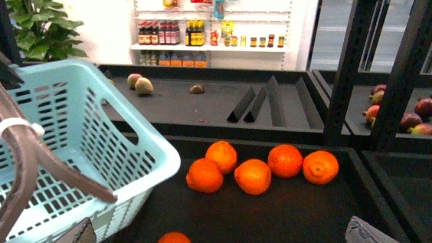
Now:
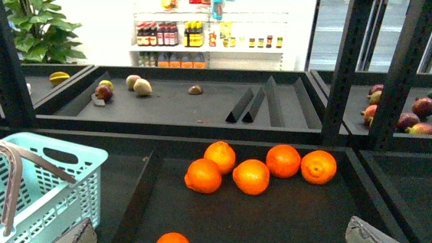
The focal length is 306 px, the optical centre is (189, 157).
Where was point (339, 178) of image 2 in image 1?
[341, 179]
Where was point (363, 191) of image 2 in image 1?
[365, 191]
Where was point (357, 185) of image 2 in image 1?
[359, 186]
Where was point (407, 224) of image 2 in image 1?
[409, 225]
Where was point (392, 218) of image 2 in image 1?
[394, 218]
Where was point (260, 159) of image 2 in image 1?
[262, 159]
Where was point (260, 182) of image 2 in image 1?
[261, 182]
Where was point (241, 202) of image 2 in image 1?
[243, 202]
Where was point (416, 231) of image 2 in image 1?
[418, 232]
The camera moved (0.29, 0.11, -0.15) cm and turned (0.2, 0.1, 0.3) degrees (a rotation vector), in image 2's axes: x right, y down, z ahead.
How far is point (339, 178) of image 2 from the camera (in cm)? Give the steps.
Same point in image 1: (341, 179)
Lens distortion: small
Corrected for the turn = (341, 179) rotated by (-0.2, -0.1, -0.3) degrees = (340, 179)
Disparity in x = 340 - 339 = 1 px, too small to triangulate
Depth ≈ 87.7 cm
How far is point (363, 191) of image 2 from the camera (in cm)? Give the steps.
Same point in image 1: (365, 191)
Lens distortion: small
Corrected for the turn = (365, 191) rotated by (-0.2, -0.1, -0.3) degrees = (365, 191)
Disparity in x = 365 - 363 = 2 px, too small to triangulate
Depth ≈ 74.4 cm
